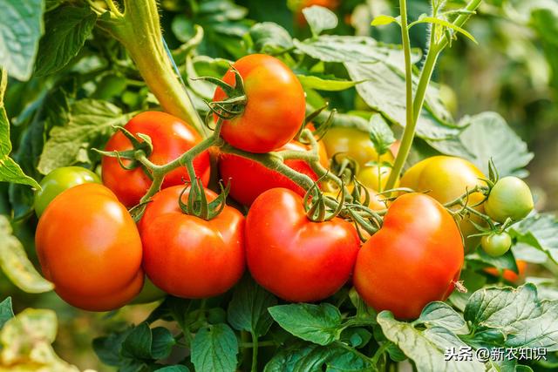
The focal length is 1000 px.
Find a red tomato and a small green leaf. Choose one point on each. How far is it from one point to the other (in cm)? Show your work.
Red tomato: at (410, 258), depth ≈ 61.2 cm
Small green leaf: at (309, 321), depth ≈ 62.5 cm
Offset across the image ≈ 7.3 cm
Depth offset = 62.5 - 61.2 = 1.3 cm
Distance = √(offset across the image² + depth offset²) = √(7.3² + 1.3²) = 7.4 cm
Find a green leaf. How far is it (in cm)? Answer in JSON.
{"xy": [79, 132], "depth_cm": 77.2}
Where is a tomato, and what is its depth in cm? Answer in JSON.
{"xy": [90, 248], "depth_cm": 61.0}
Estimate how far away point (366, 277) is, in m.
0.625
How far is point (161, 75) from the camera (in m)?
0.726
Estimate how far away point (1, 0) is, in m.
0.537
